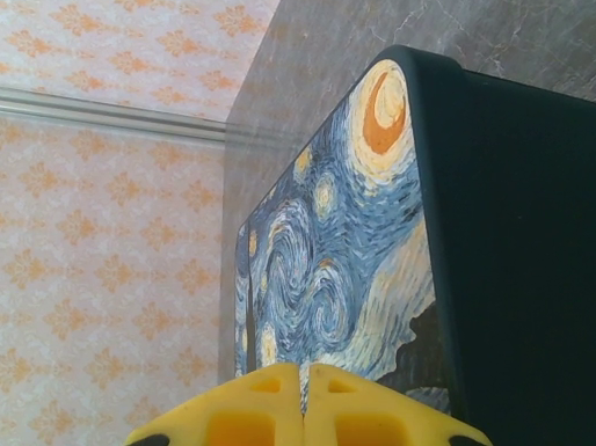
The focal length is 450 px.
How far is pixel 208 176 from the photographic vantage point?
81.0 cm

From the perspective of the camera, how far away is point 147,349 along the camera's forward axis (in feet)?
2.337

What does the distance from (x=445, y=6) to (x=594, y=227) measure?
151mm

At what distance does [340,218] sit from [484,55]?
11.2cm

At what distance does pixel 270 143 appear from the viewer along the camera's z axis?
488mm

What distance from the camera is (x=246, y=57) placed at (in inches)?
24.66

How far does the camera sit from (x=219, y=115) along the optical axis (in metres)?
0.790

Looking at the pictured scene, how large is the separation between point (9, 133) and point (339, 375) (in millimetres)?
803

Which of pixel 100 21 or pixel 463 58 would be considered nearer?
pixel 463 58

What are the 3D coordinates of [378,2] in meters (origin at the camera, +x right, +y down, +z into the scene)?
(0.050, -0.137, 0.276)

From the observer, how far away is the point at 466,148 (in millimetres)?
94

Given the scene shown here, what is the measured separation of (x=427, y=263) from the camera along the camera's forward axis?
0.290ft

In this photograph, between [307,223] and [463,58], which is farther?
[463,58]

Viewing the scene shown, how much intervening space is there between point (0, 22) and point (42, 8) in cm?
7.1

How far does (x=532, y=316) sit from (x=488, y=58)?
0.430 feet

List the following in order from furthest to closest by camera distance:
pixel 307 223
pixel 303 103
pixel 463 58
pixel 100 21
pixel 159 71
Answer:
pixel 159 71, pixel 100 21, pixel 303 103, pixel 463 58, pixel 307 223

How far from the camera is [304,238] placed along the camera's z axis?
0.492 feet

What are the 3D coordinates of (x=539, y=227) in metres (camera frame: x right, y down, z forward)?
(0.052, 0.001, 0.096)

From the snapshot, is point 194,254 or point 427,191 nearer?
point 427,191

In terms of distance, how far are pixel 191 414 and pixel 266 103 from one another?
48.4cm

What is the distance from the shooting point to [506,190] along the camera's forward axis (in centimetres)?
9.5

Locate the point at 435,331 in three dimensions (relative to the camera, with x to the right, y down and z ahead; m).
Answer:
(0.026, 0.021, 0.085)

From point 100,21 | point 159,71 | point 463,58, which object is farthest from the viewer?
point 159,71
